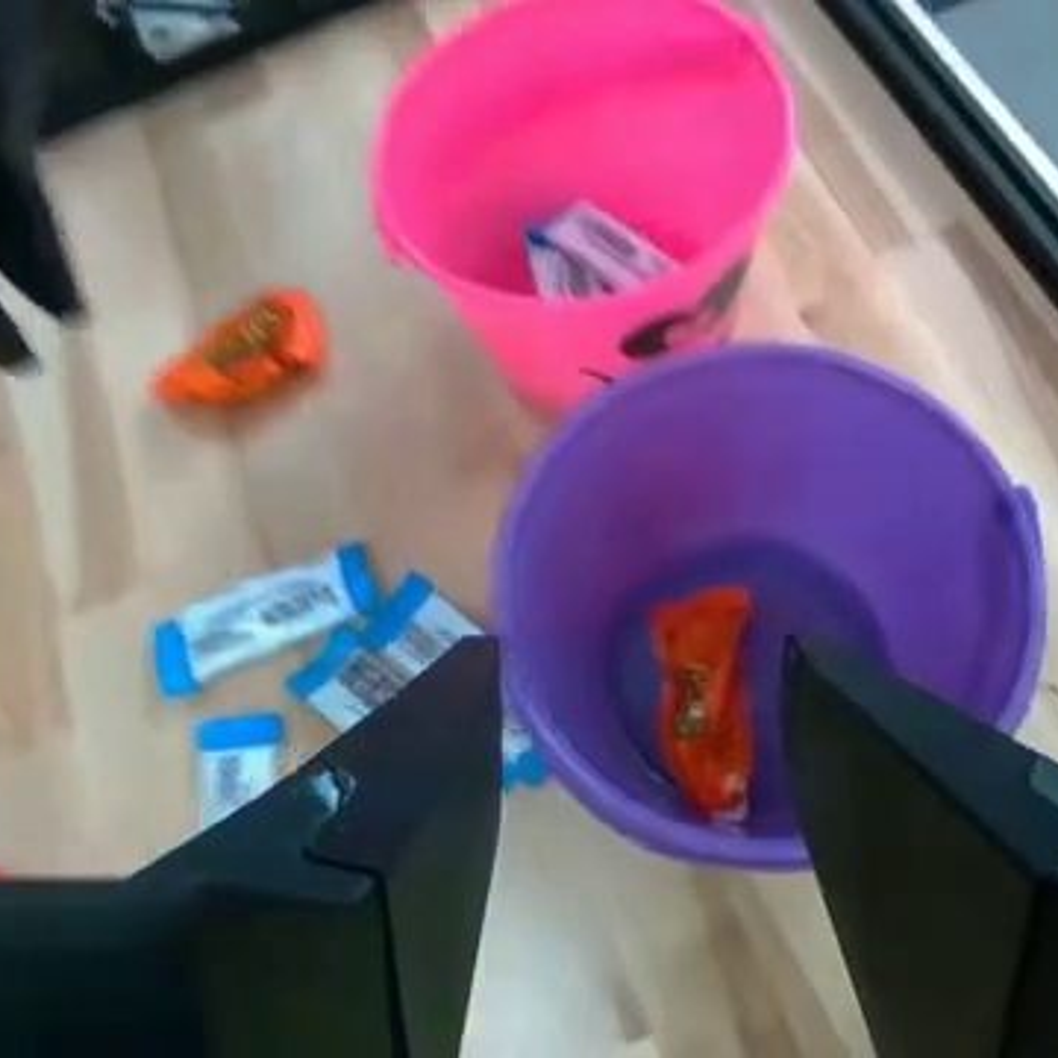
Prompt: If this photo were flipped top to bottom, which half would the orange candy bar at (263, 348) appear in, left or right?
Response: left

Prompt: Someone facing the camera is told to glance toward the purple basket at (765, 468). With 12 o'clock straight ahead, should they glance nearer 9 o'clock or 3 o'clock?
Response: 9 o'clock

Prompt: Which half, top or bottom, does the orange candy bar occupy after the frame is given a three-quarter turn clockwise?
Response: bottom

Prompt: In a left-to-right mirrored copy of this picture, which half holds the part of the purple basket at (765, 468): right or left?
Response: left

